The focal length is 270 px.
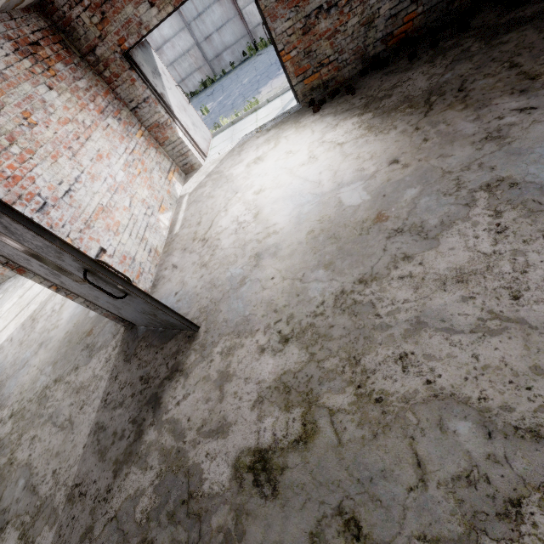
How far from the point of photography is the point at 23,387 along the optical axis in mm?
4320

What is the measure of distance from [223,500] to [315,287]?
5.98 feet

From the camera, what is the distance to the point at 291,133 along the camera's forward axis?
4832 millimetres

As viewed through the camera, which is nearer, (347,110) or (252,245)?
(252,245)

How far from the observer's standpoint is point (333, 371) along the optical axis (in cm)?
211

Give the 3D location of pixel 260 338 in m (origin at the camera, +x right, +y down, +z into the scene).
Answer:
(-0.11, 0.64, 2.63)

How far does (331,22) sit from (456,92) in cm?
244

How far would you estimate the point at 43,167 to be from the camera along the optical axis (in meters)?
3.28

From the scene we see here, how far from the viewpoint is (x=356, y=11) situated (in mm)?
4250

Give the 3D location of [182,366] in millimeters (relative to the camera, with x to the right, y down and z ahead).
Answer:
(-961, 1015, 2914)

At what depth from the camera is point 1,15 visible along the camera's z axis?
3.46 metres

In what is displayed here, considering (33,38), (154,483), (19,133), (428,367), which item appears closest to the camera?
(428,367)

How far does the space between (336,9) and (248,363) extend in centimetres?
535

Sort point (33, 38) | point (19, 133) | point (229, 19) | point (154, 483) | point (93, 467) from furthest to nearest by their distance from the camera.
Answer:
point (229, 19)
point (33, 38)
point (19, 133)
point (93, 467)
point (154, 483)

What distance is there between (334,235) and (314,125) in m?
2.67

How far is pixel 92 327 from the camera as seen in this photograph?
4336mm

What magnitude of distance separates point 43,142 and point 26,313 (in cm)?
463

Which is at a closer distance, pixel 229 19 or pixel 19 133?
pixel 19 133

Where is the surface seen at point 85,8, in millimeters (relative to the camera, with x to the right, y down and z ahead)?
(-2819, -3975, 4109)

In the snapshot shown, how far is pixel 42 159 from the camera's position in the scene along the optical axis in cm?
330

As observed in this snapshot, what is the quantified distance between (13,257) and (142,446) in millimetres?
2173

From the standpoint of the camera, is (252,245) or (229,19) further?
(229,19)

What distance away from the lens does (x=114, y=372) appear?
11.2ft
